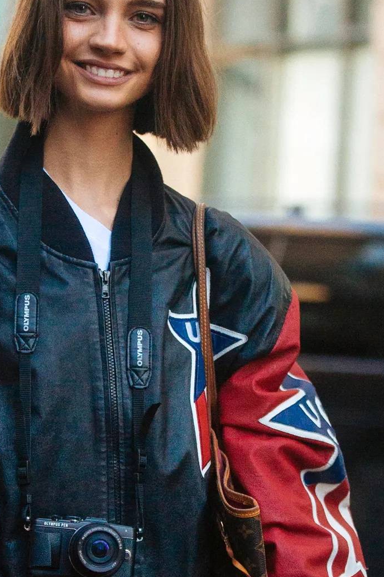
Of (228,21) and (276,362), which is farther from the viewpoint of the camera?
(228,21)

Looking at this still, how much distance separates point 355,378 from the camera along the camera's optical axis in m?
7.74

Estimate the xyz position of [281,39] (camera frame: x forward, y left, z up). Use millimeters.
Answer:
(17479, -832, 2325)

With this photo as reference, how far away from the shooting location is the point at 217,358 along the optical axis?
8.11 feet

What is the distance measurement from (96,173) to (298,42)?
15000 millimetres

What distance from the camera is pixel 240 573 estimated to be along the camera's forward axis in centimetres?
235

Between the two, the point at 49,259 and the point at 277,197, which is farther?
the point at 277,197

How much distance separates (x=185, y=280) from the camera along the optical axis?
8.05 ft

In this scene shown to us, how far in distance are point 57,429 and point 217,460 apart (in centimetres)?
23

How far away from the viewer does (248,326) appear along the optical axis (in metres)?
2.48

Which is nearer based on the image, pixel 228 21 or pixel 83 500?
pixel 83 500

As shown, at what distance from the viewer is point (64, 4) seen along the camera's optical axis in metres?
2.45

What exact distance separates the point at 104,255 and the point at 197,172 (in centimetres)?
1618

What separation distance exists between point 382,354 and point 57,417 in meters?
5.52

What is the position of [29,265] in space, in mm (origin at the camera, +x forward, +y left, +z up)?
(2323, 205, 29)

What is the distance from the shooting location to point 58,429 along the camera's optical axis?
2.28 metres

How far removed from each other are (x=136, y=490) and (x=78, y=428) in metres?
0.11

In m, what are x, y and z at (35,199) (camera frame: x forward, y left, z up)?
(2.39, 0.20, 0.12)

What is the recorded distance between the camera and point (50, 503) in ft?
7.44

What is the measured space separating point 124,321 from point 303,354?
554 centimetres

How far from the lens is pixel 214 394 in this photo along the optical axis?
96.0 inches
